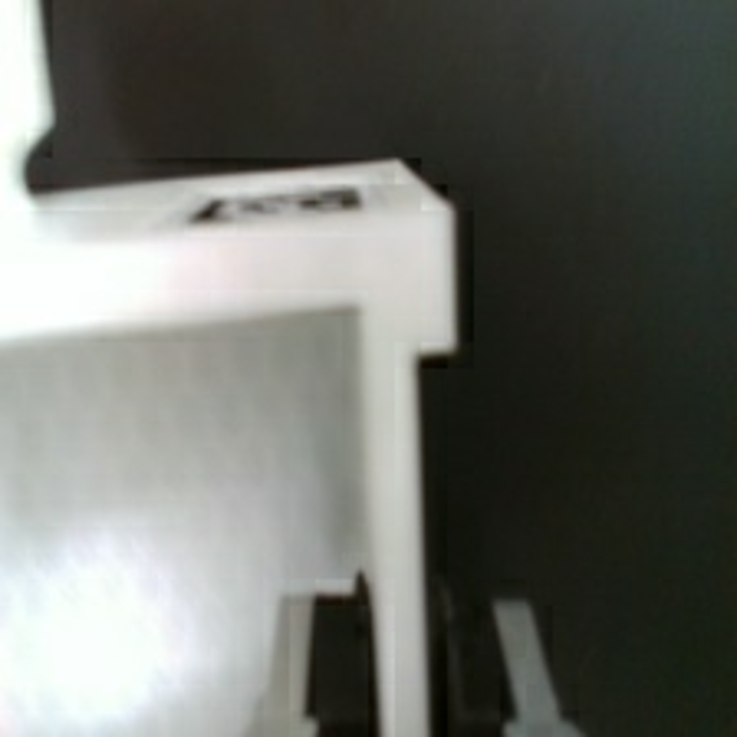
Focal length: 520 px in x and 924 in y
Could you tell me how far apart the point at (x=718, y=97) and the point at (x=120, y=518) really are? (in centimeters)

~12.1 centimeters

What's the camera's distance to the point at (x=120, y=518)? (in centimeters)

~10.6 centimeters

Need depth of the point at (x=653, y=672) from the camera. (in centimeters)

~10.9 centimeters

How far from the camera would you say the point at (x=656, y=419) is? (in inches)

~3.9 inches

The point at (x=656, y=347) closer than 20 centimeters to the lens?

Yes

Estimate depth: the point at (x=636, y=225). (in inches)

~3.7 inches

